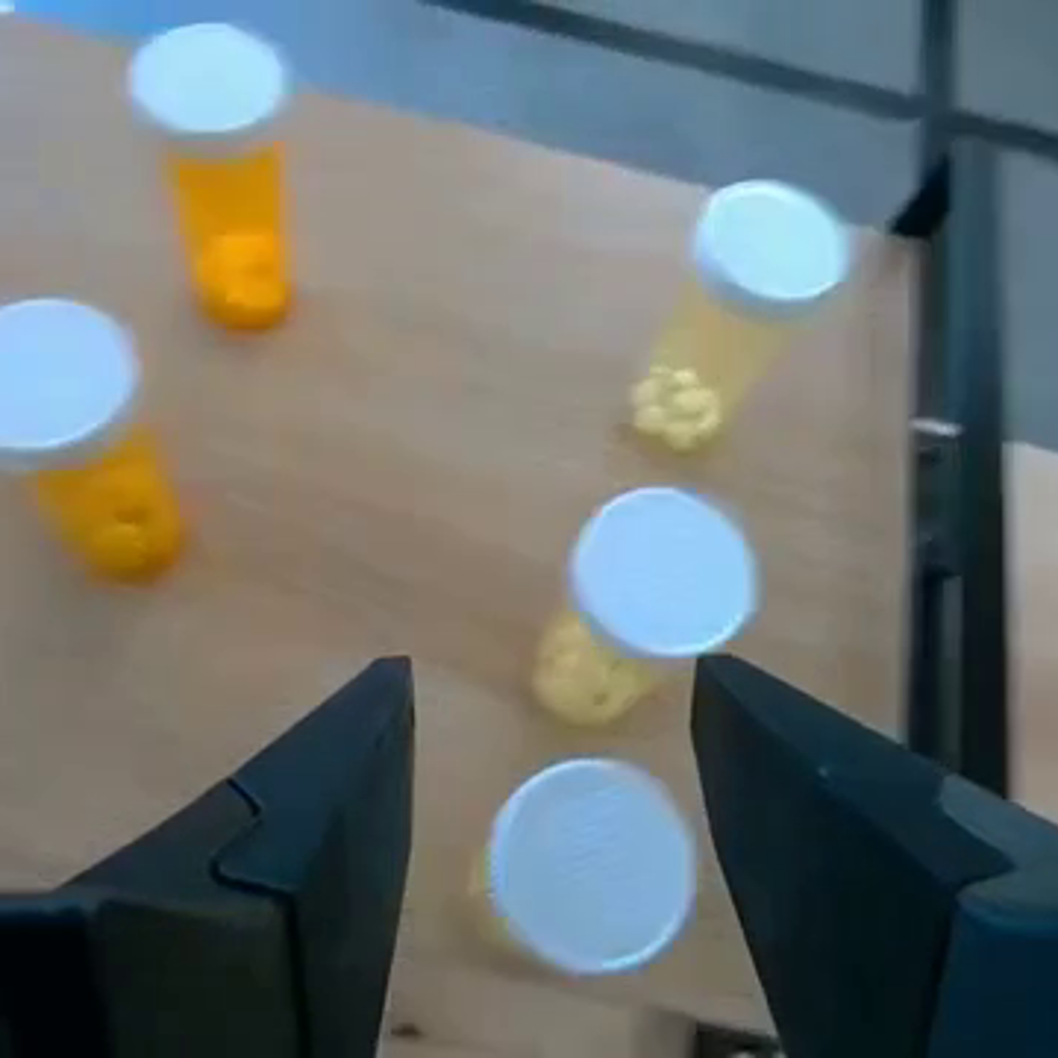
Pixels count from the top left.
Approaching the yellow bottle near (39, 377) to sweep it apart from the white cap near (589, 841): come at it from the left or right, in camera terms?
right
Relative to the yellow bottle near (39, 377), is the camera's pointing error a leftward one?
no
